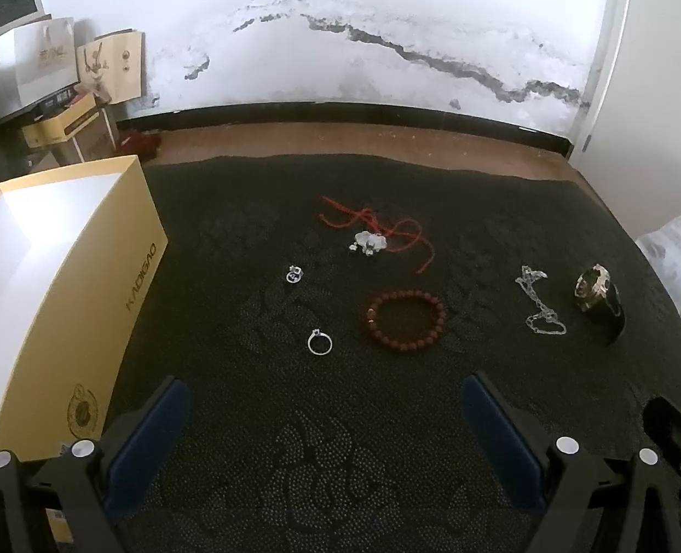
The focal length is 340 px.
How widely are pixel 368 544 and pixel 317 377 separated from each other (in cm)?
13.0

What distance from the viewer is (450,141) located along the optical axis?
4.822ft

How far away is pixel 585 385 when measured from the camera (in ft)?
0.79

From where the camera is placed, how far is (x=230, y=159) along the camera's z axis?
17.26 inches

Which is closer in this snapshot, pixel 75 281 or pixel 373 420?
pixel 75 281

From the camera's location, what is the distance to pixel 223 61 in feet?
4.03

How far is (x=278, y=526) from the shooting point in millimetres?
170

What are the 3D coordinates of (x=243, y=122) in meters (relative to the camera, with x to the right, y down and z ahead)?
(-0.466, -0.757, 1.473)

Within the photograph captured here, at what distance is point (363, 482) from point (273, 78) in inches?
61.70

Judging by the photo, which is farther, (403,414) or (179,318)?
(179,318)

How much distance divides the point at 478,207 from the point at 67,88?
1.52 metres

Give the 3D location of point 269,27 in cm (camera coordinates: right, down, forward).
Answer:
(-28.6, -107.7, 113.2)

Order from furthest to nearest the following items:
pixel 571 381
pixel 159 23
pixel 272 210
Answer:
1. pixel 159 23
2. pixel 272 210
3. pixel 571 381

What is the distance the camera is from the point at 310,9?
1084mm

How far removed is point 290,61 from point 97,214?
4.622ft

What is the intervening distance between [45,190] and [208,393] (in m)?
0.29

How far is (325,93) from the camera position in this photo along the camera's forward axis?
1396 millimetres

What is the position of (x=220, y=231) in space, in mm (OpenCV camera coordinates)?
(-126, -48, 339)

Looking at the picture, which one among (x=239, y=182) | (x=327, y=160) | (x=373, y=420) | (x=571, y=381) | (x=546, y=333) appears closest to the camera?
(x=373, y=420)

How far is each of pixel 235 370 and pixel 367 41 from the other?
4.847 ft

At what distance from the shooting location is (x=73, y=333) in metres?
0.17

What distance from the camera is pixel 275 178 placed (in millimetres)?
406

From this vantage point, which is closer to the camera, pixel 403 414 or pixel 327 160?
pixel 403 414
